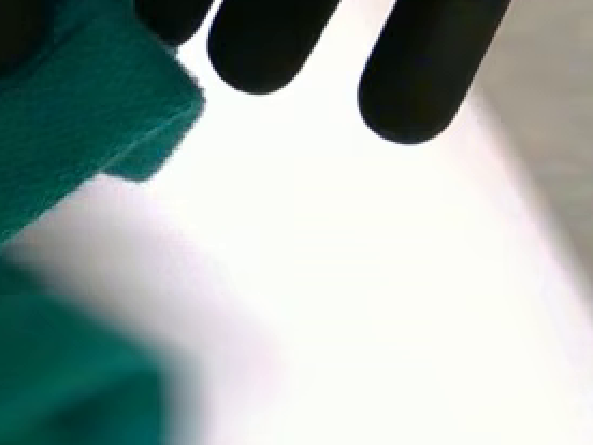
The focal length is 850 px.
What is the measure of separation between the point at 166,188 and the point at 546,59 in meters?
0.437

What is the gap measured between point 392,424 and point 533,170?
1.196 feet

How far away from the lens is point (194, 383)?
215 millimetres

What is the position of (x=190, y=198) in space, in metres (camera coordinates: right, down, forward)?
(-0.033, -0.007, 0.259)

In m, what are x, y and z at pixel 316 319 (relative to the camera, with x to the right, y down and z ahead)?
(0.006, 0.030, 0.279)

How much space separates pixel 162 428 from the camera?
19.8cm

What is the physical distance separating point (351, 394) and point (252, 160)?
0.284 feet

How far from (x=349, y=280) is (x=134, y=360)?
125 mm

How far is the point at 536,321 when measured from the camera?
459 millimetres

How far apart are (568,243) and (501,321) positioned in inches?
7.38

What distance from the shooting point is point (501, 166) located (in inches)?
23.29

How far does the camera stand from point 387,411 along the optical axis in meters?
0.284

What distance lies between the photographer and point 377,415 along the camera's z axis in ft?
0.909

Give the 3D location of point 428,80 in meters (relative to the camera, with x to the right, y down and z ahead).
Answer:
(0.019, -0.021, 0.126)

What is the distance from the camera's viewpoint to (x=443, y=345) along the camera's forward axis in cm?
34.7

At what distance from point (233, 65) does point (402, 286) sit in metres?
0.226

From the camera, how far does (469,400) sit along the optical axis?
0.337 m

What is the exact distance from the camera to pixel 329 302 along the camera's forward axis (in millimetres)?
292
